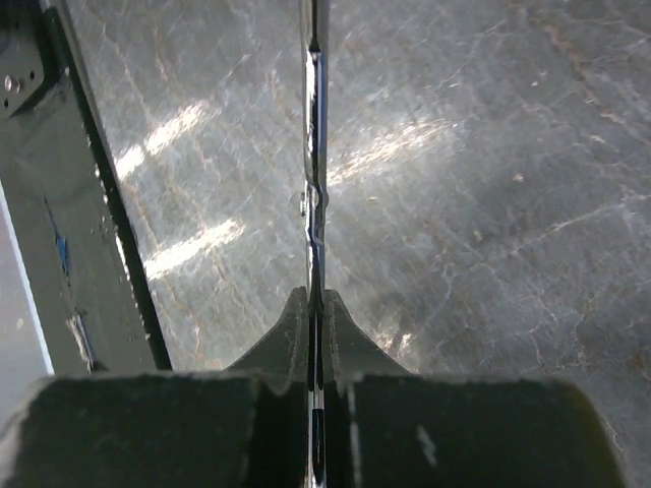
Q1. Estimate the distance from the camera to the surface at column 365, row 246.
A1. The depth is 18.0 centimeters.

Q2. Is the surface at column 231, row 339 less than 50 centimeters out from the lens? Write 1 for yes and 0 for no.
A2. 1

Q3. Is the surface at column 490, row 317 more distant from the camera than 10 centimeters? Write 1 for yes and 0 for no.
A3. 1

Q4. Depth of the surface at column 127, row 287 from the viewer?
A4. Maybe 25.9 centimeters.

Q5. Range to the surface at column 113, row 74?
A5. It's about 25.1 centimeters away.

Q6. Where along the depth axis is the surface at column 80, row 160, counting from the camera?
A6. It's 27.1 centimeters away.

